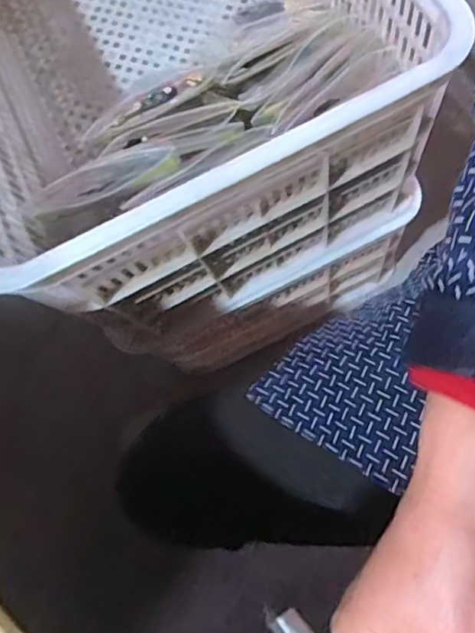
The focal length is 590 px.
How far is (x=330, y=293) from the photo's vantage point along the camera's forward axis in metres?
0.87

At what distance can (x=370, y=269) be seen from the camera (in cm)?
87.0

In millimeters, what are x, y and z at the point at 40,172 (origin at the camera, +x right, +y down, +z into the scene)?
(-218, -169, 682)

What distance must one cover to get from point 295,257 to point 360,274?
0.696ft

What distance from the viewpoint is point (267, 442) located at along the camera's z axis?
497 mm

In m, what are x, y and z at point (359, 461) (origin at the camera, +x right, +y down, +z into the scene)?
(0.086, 0.095, 0.422)

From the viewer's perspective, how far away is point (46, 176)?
690mm

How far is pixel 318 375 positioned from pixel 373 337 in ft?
0.17

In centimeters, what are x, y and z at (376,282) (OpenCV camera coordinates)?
(23.5, -6.1, 96.7)

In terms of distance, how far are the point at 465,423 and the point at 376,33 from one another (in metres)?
0.42

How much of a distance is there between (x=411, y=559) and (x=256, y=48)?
53.6cm

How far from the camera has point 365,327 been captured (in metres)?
0.48

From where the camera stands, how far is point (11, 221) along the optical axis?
21.16 inches

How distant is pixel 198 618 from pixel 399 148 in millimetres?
813

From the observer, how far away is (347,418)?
1.436ft

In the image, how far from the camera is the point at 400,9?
1.591ft

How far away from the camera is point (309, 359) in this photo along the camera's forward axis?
1.563 ft

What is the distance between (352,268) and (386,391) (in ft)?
1.34
